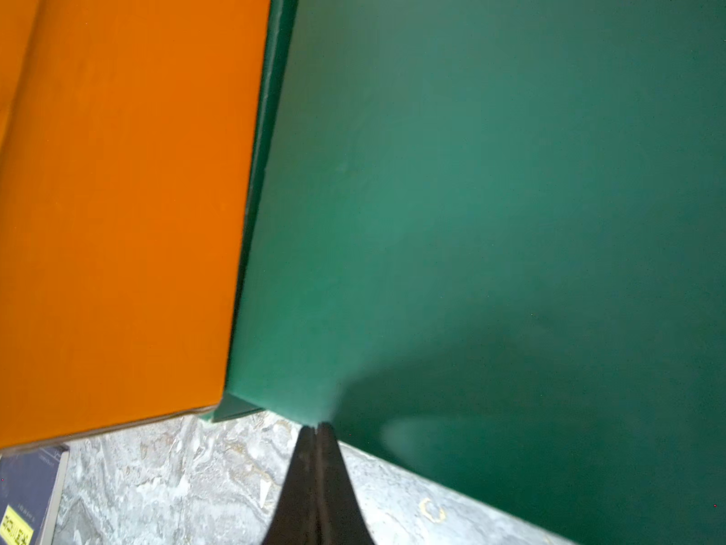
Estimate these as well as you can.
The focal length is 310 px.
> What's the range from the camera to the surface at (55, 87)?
6.5 cm
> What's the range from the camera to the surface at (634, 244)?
7.7 cm
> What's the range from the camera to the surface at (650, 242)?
7.6 cm
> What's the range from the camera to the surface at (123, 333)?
8.4 cm
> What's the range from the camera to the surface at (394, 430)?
9.6 cm
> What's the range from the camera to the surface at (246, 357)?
12.2 cm
